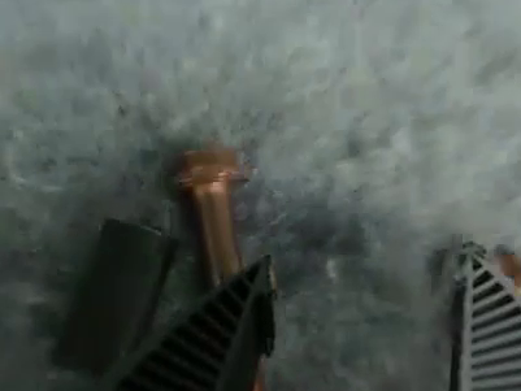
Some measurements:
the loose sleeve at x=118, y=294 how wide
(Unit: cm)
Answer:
1.8 centimeters
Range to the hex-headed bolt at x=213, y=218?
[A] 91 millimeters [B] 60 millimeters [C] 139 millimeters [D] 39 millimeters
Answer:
[C] 139 millimeters
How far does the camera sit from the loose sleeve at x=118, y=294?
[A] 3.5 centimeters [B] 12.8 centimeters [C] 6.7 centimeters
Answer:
[B] 12.8 centimeters
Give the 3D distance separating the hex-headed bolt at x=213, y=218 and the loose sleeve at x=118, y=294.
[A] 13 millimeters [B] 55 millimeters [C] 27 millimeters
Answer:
[C] 27 millimeters
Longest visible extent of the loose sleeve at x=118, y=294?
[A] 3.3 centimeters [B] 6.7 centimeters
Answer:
[A] 3.3 centimeters
